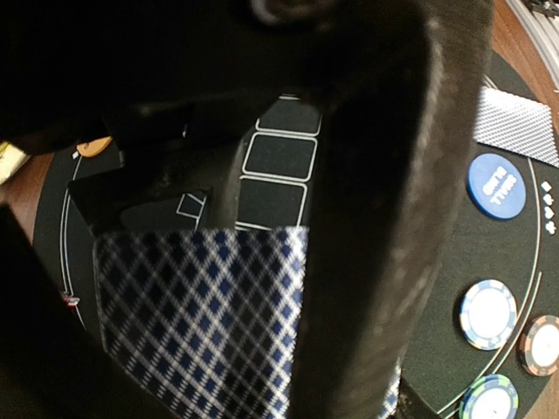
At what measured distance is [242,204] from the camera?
0.613 ft

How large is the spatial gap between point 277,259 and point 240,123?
0.05 metres

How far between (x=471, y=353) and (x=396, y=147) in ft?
0.57

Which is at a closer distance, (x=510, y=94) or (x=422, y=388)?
(x=422, y=388)

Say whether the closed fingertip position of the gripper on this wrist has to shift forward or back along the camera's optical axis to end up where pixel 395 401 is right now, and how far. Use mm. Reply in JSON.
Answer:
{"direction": "back", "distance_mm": 30}

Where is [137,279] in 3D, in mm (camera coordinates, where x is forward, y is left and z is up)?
(42, 24, -10)

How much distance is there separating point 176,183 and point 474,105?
94 millimetres

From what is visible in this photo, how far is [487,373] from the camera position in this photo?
0.13 metres

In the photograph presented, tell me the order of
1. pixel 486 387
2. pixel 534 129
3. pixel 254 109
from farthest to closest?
pixel 534 129, pixel 486 387, pixel 254 109

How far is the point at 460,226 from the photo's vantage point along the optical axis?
0.16m

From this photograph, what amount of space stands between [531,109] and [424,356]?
219 millimetres

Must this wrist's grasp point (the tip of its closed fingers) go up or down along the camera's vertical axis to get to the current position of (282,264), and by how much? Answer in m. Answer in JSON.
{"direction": "up", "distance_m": 0.045}

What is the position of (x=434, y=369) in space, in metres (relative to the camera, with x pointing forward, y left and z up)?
(0.139, -0.084, -0.086)

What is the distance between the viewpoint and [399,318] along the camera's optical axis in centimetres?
2.7

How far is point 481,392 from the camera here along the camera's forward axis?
12.4cm

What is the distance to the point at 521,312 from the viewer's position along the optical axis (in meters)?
0.14

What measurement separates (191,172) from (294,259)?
0.06 meters

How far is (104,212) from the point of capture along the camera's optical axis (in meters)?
0.09

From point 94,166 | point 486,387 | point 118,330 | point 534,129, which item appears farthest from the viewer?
point 94,166

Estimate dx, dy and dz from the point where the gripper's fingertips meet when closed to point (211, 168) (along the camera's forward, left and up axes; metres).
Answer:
(0.009, 0.028, 0.071)

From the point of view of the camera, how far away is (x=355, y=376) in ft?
0.09

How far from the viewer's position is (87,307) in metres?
0.18

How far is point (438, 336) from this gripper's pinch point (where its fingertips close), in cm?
10.1

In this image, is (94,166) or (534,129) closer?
(534,129)

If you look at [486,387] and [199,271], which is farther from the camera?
[486,387]

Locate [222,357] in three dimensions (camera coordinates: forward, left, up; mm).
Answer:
(46, 11, -24)

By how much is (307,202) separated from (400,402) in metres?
0.13
